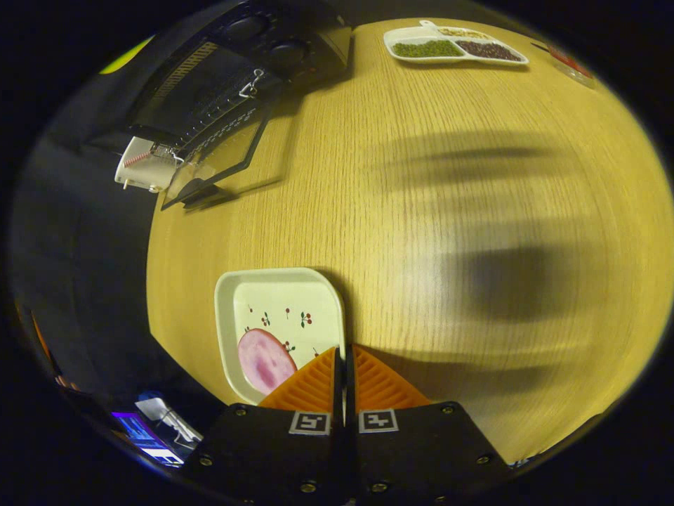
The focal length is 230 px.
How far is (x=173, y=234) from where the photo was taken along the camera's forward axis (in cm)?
33.9

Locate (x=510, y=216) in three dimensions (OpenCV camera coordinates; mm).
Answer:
(98, -24, 98)

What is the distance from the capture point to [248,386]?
0.18 meters

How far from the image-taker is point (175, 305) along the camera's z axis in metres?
0.31

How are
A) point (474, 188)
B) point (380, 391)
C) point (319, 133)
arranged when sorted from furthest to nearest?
point (319, 133) → point (474, 188) → point (380, 391)

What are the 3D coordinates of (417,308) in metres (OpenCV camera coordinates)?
(0.047, 0.037, 0.122)

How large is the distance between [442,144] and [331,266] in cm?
12.4

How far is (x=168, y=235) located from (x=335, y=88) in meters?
0.41

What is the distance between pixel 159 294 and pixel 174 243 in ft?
0.53

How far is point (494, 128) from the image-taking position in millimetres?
102

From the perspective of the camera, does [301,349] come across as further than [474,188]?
Yes

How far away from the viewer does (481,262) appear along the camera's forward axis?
0.11 metres

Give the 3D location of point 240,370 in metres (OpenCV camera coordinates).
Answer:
(-0.099, 0.135, 0.184)

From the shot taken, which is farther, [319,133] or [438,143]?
[319,133]

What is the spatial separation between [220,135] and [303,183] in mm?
161

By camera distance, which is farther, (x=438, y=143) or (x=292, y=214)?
(x=292, y=214)

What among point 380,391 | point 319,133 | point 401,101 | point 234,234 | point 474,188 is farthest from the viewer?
point 234,234

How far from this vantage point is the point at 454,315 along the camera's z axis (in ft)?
0.36

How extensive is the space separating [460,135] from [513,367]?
17.2 centimetres

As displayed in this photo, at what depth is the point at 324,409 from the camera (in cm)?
7.2

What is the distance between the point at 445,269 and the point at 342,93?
8.22 inches

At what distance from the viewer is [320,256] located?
0.16m

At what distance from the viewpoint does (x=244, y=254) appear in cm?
20.7
